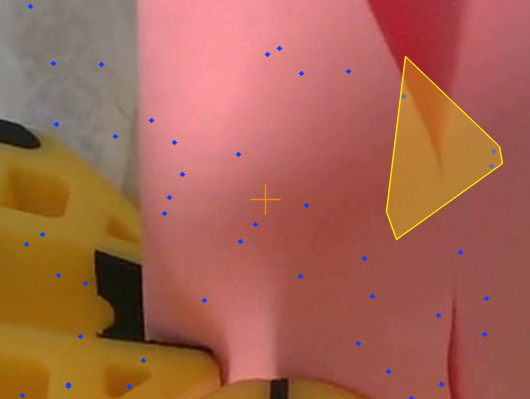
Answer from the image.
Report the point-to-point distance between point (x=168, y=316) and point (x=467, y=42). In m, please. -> Approximately 0.063 m.
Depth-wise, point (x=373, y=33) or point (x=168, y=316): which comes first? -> Point (x=373, y=33).
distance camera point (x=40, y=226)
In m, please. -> Approximately 0.107 m.
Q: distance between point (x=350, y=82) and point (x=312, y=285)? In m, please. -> Approximately 0.026 m.
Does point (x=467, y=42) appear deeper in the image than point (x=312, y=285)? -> No.
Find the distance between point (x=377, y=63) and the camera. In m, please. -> Approximately 0.067 m.
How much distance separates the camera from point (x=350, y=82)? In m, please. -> Approximately 0.070 m.
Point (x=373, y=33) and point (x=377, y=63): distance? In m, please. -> Approximately 0.003 m.
